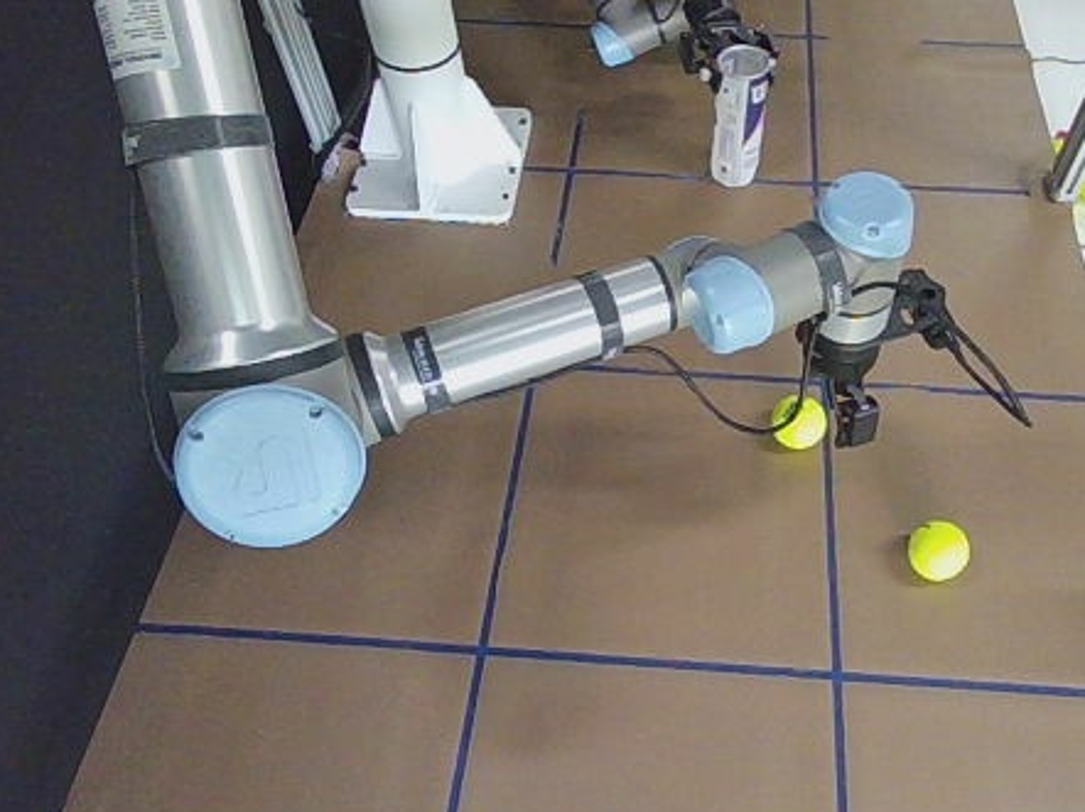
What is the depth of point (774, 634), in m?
1.031
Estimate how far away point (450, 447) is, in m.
1.176
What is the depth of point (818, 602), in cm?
105.5
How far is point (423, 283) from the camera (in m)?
1.341
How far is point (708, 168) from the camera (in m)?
1.472
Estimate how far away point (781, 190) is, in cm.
145.4
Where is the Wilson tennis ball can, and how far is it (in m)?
(745, 69), 1.345 m
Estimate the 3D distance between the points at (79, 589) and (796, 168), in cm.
117.3
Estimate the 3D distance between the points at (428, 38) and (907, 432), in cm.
83.9
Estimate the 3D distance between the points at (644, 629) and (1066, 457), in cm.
58.7
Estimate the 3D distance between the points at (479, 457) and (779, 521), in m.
0.389
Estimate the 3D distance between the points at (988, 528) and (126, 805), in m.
1.001
